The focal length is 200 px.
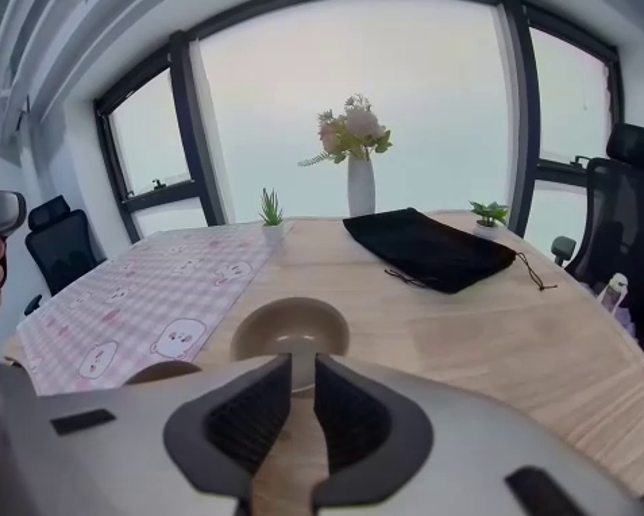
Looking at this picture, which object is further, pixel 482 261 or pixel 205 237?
pixel 205 237

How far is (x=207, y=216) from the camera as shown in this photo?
3.486ft

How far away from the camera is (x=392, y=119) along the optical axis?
805mm

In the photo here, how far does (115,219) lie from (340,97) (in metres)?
1.787

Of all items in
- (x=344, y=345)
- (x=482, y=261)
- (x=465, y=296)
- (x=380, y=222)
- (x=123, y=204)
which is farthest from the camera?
(x=123, y=204)

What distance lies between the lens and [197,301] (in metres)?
0.321

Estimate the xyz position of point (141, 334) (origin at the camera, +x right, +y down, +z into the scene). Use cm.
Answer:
(-29.2, 12.8, 24.8)

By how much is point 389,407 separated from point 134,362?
333 millimetres

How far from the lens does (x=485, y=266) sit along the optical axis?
0.985ft

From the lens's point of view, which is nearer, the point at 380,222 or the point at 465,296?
the point at 465,296

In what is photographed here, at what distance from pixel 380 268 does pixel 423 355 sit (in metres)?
0.189

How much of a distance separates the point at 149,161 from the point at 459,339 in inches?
68.32

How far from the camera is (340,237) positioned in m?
0.515

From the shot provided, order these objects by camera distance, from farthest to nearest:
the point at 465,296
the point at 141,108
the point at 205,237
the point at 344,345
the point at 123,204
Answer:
the point at 123,204 > the point at 141,108 > the point at 205,237 > the point at 465,296 > the point at 344,345

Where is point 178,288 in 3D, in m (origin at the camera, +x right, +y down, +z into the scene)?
(-0.297, 0.065, 0.363)

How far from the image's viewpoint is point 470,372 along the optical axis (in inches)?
6.87

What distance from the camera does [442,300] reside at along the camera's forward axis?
10.89 inches

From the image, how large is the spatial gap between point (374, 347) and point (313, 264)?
0.719 feet

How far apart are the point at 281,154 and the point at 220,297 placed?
865 millimetres

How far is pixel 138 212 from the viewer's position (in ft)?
3.932

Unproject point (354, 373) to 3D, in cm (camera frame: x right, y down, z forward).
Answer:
(1.5, 5.2, 8.6)

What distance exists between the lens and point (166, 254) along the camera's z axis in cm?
53.5
